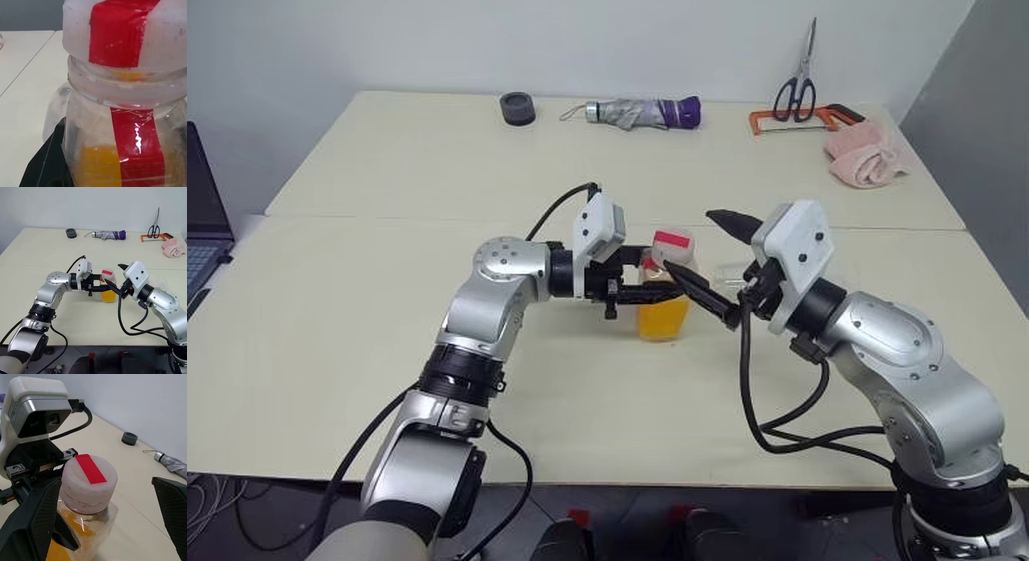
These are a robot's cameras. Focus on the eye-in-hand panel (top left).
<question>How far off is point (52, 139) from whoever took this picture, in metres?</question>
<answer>That's 0.073 metres.</answer>
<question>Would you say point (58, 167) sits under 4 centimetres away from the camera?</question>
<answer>no</answer>
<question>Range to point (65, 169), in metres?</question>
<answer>Its depth is about 0.062 metres.</answer>
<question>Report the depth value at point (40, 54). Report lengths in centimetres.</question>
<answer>It's roughly 50.0 centimetres from the lens.</answer>
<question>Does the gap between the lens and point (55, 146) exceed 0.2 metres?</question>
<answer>no</answer>
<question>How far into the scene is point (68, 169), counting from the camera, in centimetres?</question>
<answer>I'd estimate 6.3 centimetres.</answer>
